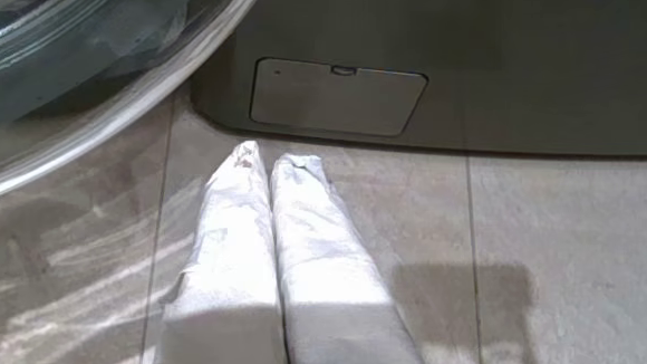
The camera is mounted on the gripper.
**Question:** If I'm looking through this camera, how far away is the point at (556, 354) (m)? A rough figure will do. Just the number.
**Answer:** 0.77

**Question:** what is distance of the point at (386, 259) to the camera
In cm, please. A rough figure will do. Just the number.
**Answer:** 78

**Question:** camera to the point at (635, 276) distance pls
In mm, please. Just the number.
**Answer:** 826

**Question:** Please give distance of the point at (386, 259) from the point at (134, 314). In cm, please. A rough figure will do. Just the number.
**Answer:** 27

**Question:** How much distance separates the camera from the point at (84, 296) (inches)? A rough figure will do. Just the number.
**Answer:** 28

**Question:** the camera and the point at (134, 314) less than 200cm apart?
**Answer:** Yes

